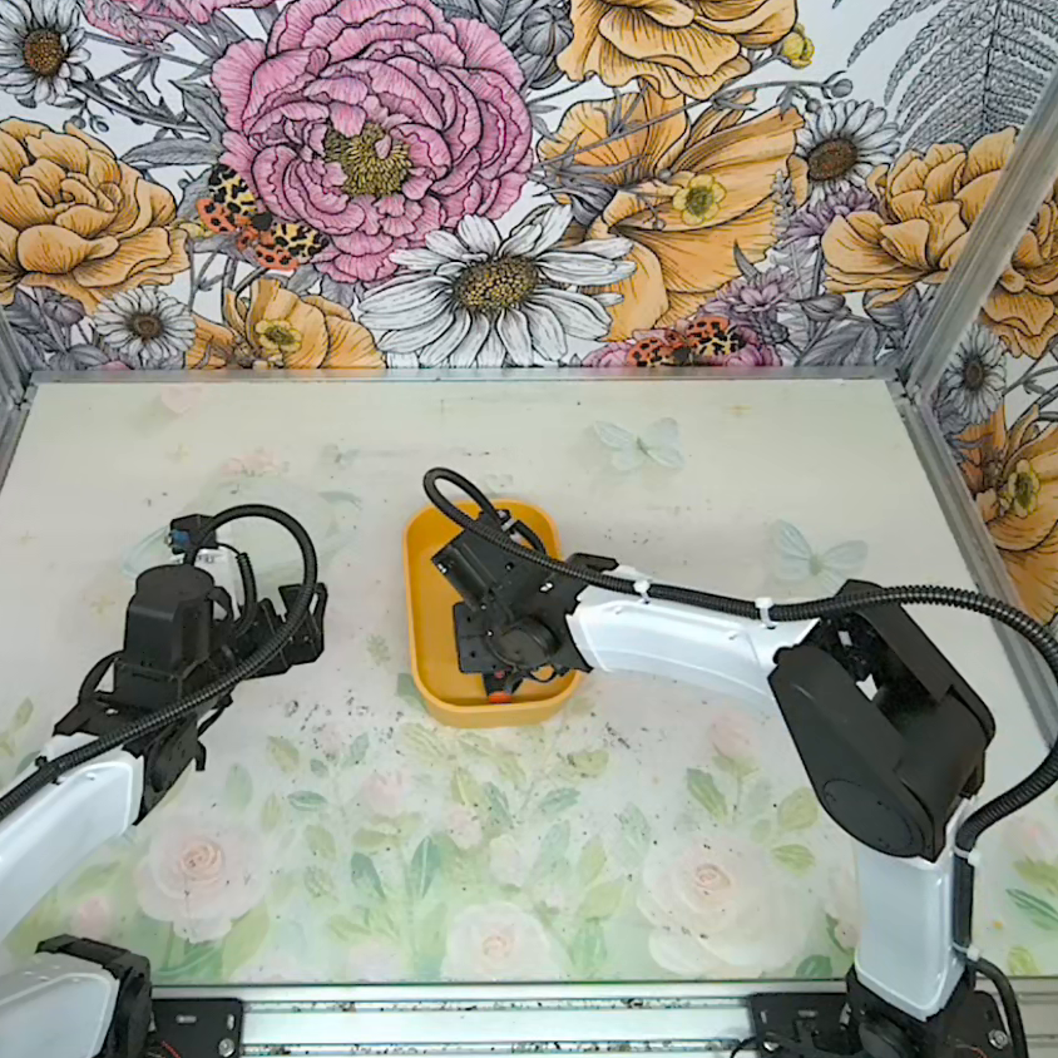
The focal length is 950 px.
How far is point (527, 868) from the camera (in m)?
0.848
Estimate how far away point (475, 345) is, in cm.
125.7
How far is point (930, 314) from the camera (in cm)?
120.7
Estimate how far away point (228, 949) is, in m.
0.808
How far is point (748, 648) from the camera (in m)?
0.555
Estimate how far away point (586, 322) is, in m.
1.223
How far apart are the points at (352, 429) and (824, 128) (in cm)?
63.0
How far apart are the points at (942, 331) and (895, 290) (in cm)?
8.5
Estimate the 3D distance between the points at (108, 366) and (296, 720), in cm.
59.0
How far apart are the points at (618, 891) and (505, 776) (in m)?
0.140
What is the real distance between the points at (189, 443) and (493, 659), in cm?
51.5
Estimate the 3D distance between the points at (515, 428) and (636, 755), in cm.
44.2
